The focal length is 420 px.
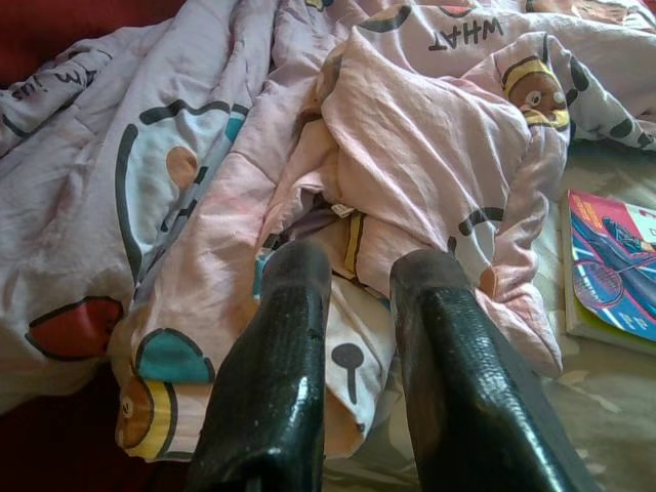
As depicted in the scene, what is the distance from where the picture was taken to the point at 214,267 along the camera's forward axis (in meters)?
0.285

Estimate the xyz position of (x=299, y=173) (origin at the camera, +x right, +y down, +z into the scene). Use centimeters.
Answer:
(-2.4, -5.8, 32.1)

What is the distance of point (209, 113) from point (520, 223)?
26.9cm

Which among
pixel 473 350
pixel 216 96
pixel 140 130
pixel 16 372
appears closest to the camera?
pixel 473 350

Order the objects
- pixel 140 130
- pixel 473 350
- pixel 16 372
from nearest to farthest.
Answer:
pixel 473 350
pixel 16 372
pixel 140 130

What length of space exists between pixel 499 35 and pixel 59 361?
1.516ft

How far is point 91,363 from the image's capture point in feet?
1.050

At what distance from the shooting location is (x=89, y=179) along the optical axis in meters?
0.284

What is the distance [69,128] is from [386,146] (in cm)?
23.5

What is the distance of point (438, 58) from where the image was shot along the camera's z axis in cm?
39.9

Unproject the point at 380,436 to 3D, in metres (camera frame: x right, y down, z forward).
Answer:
(0.037, 0.137, 0.306)

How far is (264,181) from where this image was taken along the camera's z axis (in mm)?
329

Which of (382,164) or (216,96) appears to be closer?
(382,164)

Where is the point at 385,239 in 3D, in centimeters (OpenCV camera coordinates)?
(3.7, -0.7, 28.0)

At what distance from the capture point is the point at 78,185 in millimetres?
282

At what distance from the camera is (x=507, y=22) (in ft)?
1.299

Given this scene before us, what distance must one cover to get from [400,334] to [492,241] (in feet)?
0.809

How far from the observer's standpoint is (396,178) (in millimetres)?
290

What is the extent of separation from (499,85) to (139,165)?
0.993ft

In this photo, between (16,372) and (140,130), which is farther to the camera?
(140,130)

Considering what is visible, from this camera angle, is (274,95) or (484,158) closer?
(484,158)

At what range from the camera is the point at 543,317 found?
29.8 cm

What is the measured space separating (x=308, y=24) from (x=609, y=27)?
31.4cm
